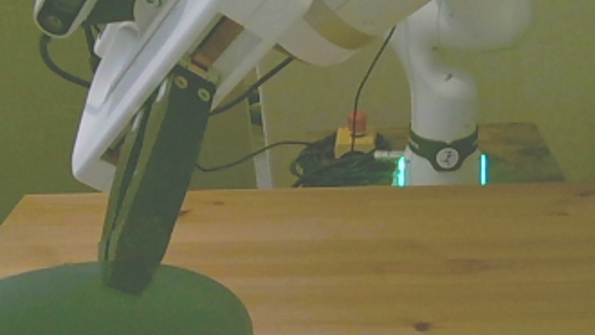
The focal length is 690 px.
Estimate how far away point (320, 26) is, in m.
0.450
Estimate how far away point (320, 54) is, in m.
0.472
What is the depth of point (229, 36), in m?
0.308
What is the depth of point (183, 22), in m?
0.305
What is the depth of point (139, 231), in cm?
28.9
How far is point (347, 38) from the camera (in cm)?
45.9
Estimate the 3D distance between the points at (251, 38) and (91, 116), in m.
0.145
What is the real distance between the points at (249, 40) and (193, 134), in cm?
4.9
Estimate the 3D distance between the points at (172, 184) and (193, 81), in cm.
5.1
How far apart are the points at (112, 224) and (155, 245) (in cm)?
2.1
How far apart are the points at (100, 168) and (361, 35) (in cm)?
18.8
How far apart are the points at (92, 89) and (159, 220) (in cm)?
15.9
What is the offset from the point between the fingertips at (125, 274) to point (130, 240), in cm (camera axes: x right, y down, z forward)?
0.3, -1.4, -0.3
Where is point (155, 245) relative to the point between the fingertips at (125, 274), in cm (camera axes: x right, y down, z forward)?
1.2, -1.2, 0.3
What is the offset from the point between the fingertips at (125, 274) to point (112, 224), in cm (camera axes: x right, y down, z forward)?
-0.7, -2.1, 0.4
